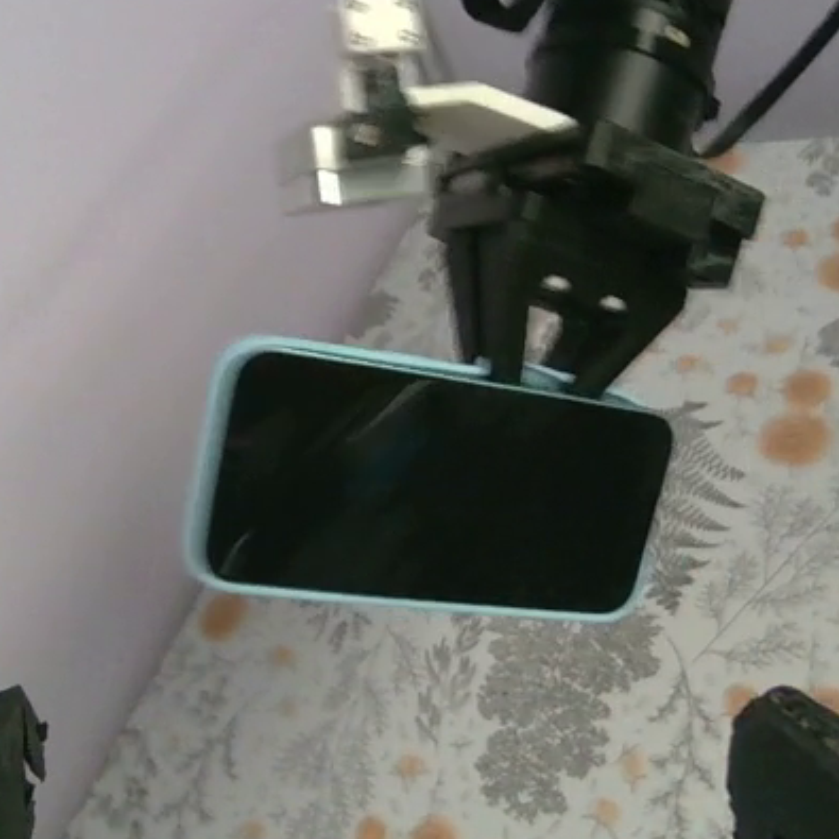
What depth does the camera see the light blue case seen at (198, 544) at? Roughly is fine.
Along the camera's viewing axis, the light blue case seen at (198, 544) is 26 centimetres out.
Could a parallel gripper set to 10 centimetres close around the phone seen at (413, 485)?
yes
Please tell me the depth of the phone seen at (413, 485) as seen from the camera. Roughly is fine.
Looking through the camera, the phone seen at (413, 485) is about 27 centimetres away.
